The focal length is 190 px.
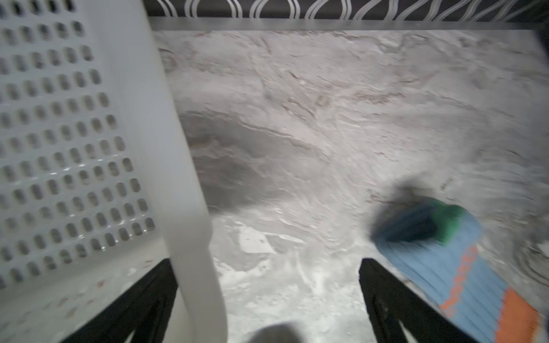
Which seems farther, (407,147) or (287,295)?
(407,147)

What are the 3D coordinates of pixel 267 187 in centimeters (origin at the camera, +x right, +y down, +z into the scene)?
(-0.3, 2.2, 18.3)

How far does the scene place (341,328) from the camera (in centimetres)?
16.8

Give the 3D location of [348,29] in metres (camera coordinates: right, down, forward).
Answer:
(0.101, -0.164, 0.250)

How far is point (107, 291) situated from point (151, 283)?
10.5 centimetres

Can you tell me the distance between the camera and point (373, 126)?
223 millimetres

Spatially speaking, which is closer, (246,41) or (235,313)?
(235,313)

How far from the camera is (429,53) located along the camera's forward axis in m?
0.271

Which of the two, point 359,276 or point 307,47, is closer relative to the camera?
point 359,276

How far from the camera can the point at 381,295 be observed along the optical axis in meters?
0.080

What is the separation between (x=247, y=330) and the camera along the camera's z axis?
6.07 inches

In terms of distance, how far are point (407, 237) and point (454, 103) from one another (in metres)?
0.197

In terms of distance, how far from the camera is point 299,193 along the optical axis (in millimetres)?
188

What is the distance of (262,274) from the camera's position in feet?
0.543

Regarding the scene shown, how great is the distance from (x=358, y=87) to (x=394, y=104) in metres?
0.049

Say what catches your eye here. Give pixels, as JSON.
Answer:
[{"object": "white perforated basket", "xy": [74, 149]}]

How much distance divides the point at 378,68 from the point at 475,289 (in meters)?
0.253

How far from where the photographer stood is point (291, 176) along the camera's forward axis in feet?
0.624
